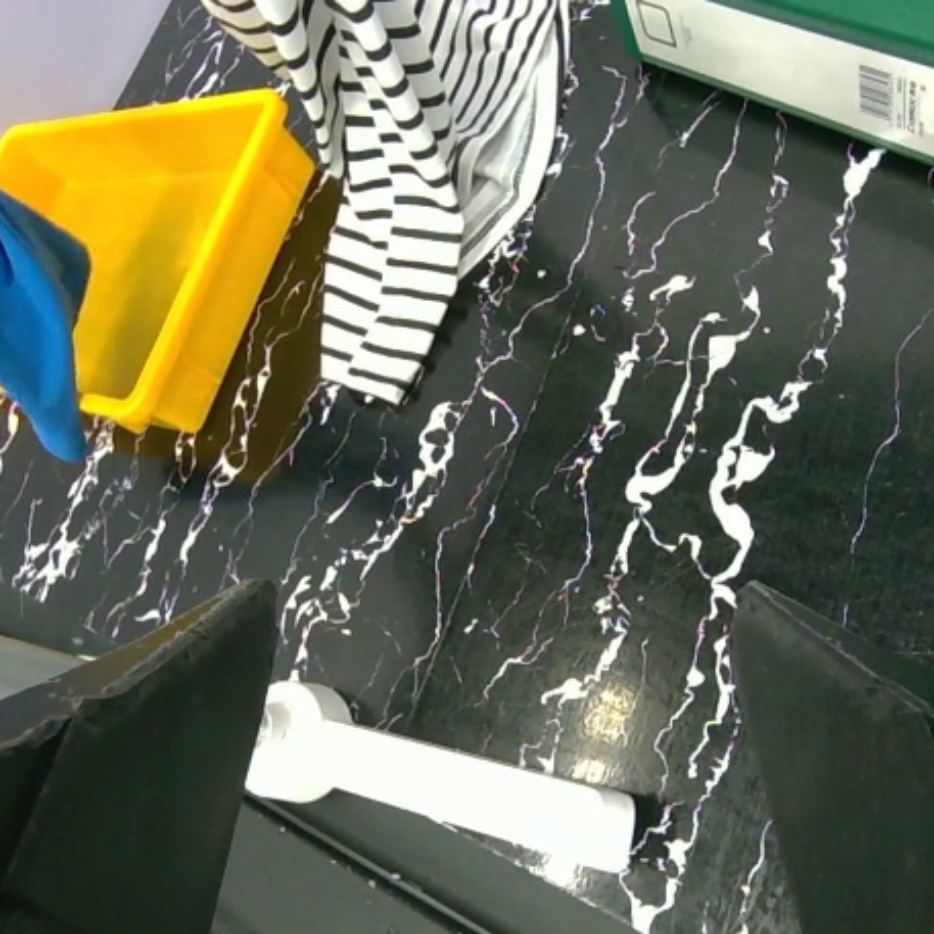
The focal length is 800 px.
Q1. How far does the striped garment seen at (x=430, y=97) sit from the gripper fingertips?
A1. 13.9 inches.

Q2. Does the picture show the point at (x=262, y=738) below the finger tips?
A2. Yes.

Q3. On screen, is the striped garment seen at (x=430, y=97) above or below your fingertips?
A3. Above.

